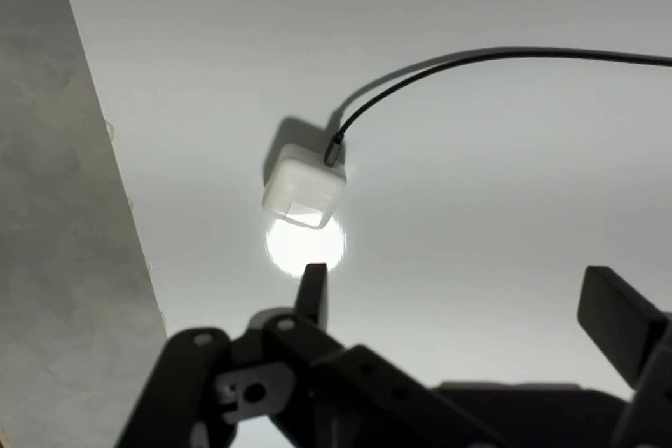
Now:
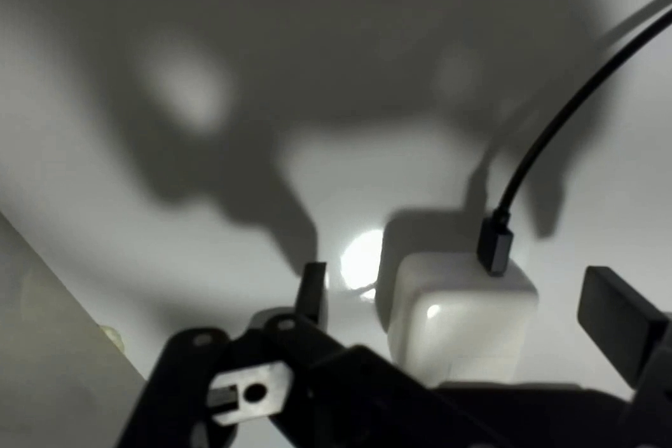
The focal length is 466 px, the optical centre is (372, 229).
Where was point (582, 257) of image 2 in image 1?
[385, 182]
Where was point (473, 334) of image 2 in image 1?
[306, 189]
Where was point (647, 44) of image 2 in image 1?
[435, 75]
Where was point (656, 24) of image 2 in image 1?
[436, 65]
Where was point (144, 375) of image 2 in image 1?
[113, 167]
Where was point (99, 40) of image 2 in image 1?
out of view
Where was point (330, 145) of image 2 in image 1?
[262, 68]
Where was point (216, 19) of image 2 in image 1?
out of view
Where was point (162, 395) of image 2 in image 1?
on the gripper
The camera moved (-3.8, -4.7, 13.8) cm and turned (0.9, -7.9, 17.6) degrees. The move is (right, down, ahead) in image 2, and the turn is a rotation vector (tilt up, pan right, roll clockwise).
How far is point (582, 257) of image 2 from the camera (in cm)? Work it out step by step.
Same point in image 1: (385, 182)
Lens distortion: small
With the camera's turn undone = (385, 182) rotated by (-0.9, 7.9, -17.6) degrees = (435, 177)
Shift in x = 435 - 582 = -147 px
Pixels from centre = 435 - 372 = 63 px
Depth = (focal length * move right - pixels from centre * move ahead) / shift = (466 * (-3.8) - 63 * 13.8) / (-147) = (-1770.8 - 869.4) / (-147) = -2640.2 / (-147) = 18.0 cm
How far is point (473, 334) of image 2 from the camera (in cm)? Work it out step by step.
Same point in image 1: (306, 189)
Lens distortion: small
With the camera's turn undone = (306, 189) rotated by (-0.9, 7.9, -17.6) degrees = (362, 208)
Shift in y = 208 - 334 = -126 px
Pixels from centre = 208 - 229 = -21 px
Depth = (focal length * move down - pixels from centre * move ahead) / shift = (466 * (-4.7) - (-21) * 13.8) / (-126) = (-2190.2 - (-289.8)) / (-126) = -1900.4 / (-126) = 15.1 cm
